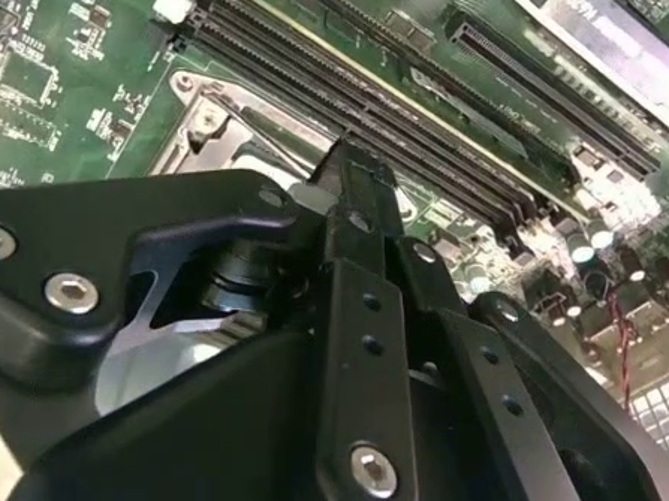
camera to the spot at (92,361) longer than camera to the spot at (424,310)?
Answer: No.
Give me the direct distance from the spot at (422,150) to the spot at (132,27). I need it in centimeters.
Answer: 10.5 cm.
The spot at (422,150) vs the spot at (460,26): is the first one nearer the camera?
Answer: No.
